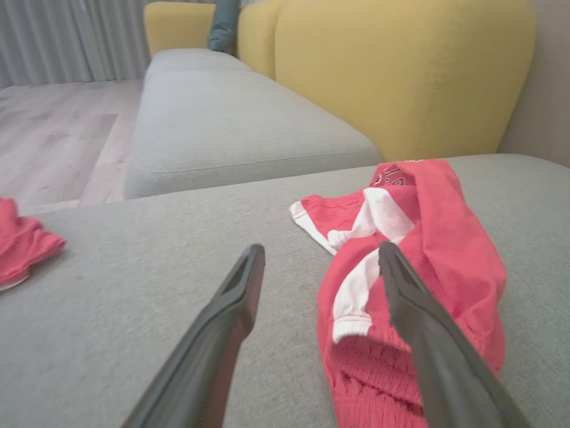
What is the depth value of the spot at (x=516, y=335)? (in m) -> Around 0.196 m.
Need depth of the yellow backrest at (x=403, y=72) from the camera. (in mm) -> About 634 mm from the camera.
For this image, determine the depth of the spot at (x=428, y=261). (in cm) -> Estimated at 18.7 cm.
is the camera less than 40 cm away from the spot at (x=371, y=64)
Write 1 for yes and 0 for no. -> 0
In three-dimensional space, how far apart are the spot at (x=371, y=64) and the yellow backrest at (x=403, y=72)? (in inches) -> Around 5.2 in.
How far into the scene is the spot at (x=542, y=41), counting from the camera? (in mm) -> I'd estimate 604 mm.
